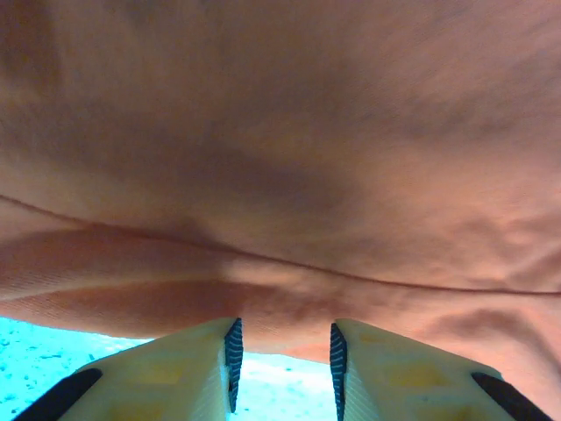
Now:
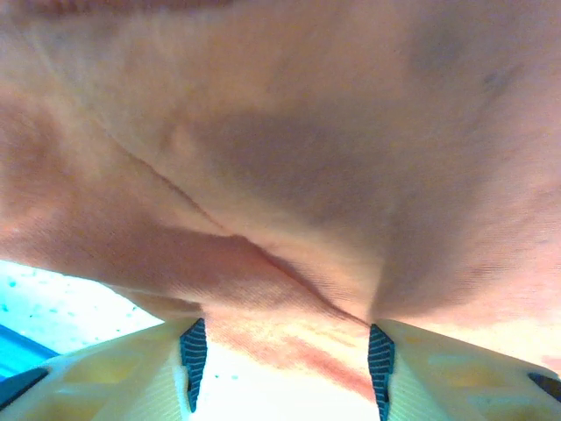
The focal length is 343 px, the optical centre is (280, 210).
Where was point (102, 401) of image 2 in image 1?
on the gripper
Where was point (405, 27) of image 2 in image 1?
out of view
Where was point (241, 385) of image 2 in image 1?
out of view
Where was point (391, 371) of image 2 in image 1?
on the gripper
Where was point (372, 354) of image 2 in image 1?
on the gripper
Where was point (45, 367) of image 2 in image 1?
on the gripper
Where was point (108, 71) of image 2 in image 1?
out of view
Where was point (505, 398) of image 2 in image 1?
on the gripper
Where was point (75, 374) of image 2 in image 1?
on the gripper
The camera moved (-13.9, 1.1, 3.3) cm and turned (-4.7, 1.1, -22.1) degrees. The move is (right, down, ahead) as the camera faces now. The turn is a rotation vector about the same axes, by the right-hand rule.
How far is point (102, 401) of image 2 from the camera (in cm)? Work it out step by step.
Match in image 1: it moves with the camera, so can't triangulate
Depth by eye ≈ 5.7 cm
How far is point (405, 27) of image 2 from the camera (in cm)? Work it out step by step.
Match in image 1: out of view, so can't triangulate
Depth by eye ≈ 6.5 cm
